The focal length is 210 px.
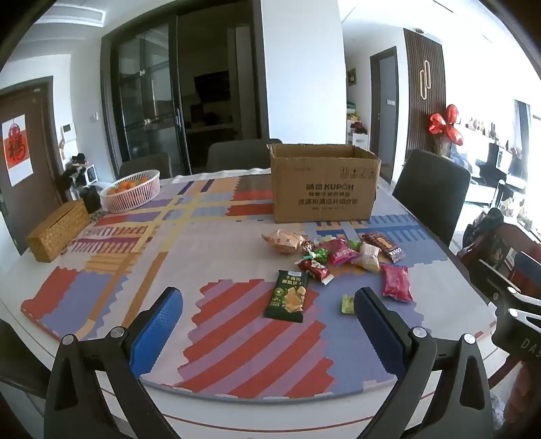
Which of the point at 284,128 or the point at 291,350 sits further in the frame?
the point at 284,128

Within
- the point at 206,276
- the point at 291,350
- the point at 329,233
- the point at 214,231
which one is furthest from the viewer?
the point at 214,231

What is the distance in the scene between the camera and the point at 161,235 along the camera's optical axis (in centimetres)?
44.6

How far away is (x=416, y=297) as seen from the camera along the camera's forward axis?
0.253m

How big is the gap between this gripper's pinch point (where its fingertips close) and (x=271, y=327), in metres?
0.148

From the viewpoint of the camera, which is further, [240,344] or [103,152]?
[103,152]

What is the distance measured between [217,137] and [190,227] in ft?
9.999

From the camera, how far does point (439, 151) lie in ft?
6.139

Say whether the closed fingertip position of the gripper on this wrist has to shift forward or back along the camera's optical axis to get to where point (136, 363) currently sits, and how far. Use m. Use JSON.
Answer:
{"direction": "back", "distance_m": 0.077}

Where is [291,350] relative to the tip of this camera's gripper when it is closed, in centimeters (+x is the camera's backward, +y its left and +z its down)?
(-8.6, -2.8, 10.9)

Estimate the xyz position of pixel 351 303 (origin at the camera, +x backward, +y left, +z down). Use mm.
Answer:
(-256, -114, 101)

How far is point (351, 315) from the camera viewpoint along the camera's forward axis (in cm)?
25.0

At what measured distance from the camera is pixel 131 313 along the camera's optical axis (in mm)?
258

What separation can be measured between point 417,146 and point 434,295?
2.675m

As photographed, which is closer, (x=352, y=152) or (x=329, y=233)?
(x=329, y=233)

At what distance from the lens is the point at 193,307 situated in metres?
0.277

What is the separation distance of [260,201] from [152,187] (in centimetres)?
39.7

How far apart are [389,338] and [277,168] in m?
0.360

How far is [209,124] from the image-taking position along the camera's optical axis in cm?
307.4

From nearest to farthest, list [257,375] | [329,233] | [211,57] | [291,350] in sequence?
[257,375]
[291,350]
[329,233]
[211,57]

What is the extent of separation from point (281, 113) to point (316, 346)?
59.35 inches

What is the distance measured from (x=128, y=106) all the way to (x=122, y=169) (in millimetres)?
1086

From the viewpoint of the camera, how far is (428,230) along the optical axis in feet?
1.305

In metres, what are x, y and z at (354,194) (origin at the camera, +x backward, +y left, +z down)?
(-0.411, -0.183, -0.075)

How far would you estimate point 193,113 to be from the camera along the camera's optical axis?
2867mm

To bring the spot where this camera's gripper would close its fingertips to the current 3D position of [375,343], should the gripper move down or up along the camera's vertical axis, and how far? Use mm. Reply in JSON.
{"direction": "down", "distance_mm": 17}

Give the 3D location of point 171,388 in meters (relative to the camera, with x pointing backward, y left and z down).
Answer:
(-0.168, 0.111, 0.182)
